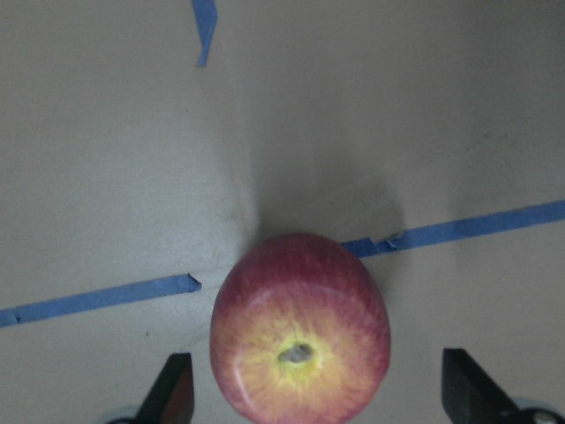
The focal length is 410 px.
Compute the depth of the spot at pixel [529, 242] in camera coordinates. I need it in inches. approximately 7.8 inches
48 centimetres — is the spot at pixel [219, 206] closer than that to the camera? yes
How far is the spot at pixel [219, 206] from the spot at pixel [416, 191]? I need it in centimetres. approximately 9.4 centimetres
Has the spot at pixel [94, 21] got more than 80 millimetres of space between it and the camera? yes
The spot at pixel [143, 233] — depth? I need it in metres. approximately 0.203 metres
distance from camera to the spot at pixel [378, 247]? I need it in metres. approximately 0.200 metres
